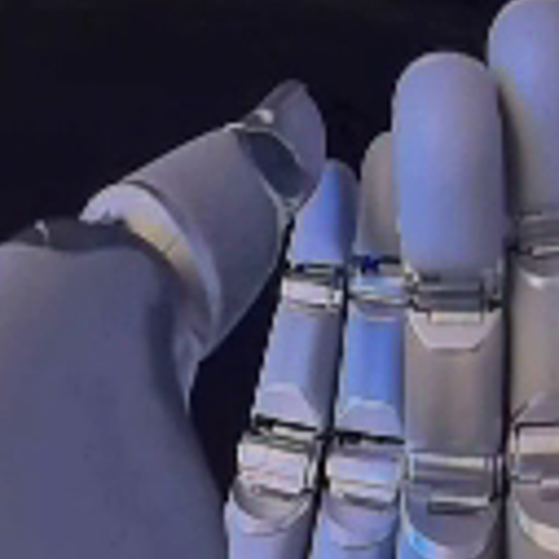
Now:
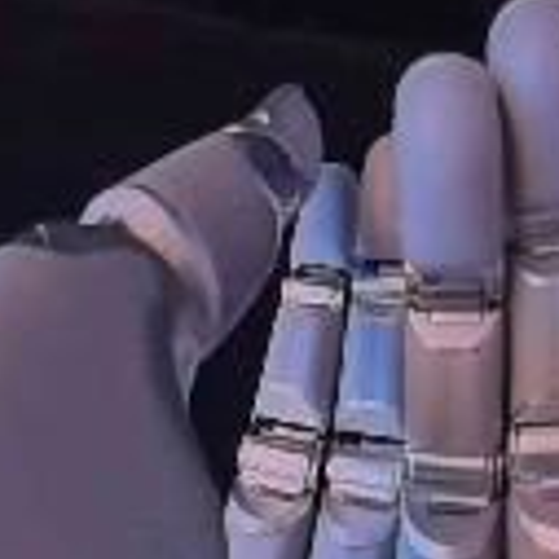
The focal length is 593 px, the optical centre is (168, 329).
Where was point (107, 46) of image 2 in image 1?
[125, 11]
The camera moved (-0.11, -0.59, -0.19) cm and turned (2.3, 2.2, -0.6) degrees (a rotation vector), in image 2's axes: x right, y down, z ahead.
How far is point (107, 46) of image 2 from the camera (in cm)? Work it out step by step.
In image 1: (125, 11)
Lens distortion: too large to triangulate
Depth by eye ≈ 81.2 cm
